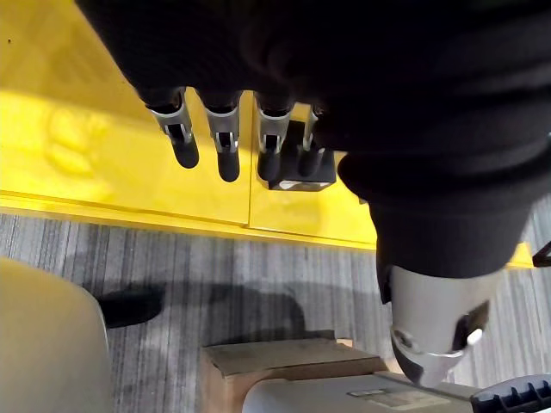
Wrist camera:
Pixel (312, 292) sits 637 mm from the camera.
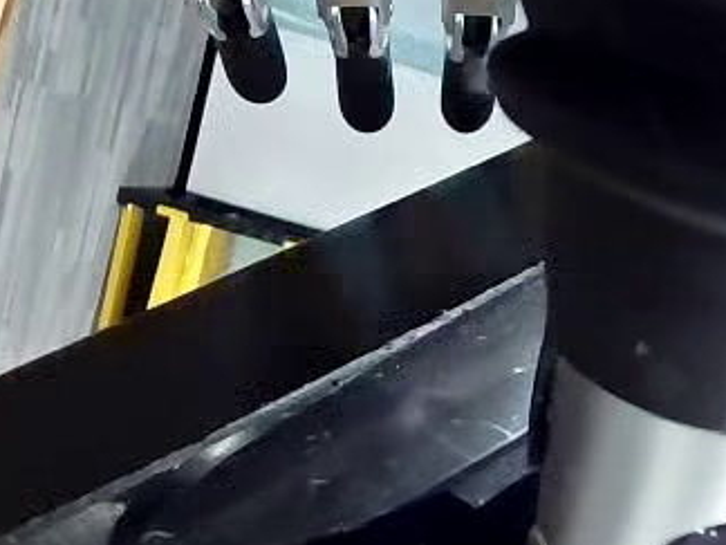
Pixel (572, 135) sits 58 mm from the camera.
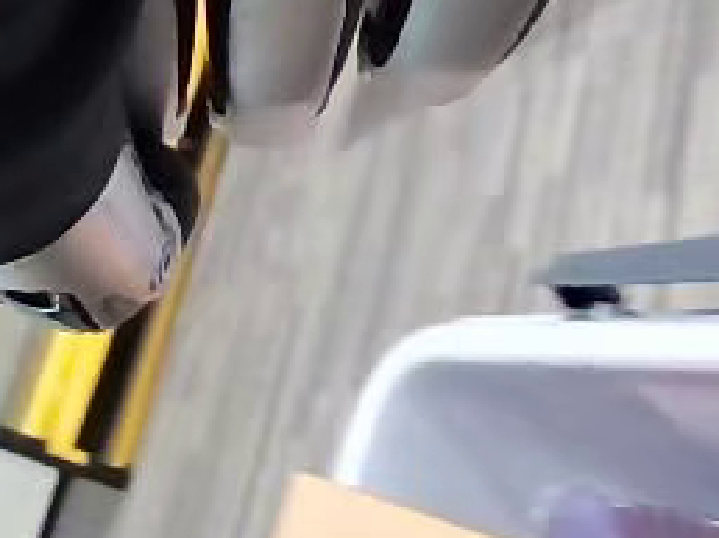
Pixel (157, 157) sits 118 mm from the camera.
